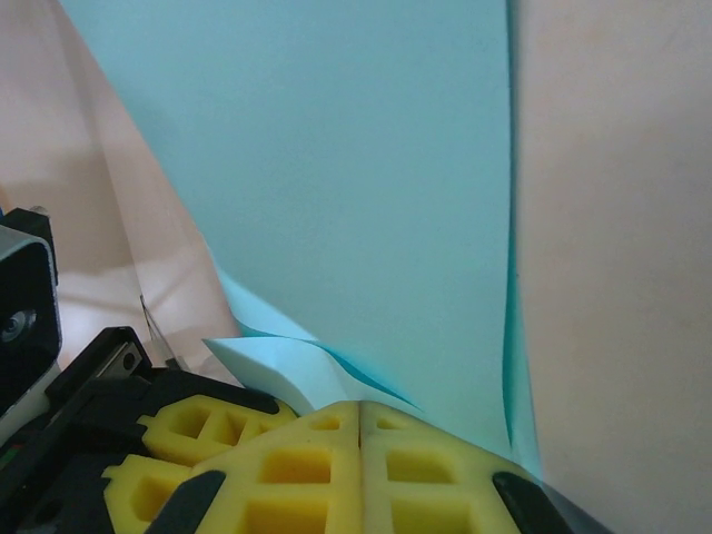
How far away does the surface at (x=399, y=433) sit from the point where this was shot? [millimetres]
75 mm.
How much distance separates the camera from the surface at (x=485, y=433)? [millimetres]
70 mm.
Of the surface at (x=118, y=506) and the surface at (x=85, y=343), which one is farther from the camera?
The surface at (x=85, y=343).
What's the range from the camera to the surface at (x=438, y=379)? [millimetres]
73 mm.
Work out how far the surface at (x=485, y=433) is from the surface at (x=399, y=433). [millimetres]
14 mm.
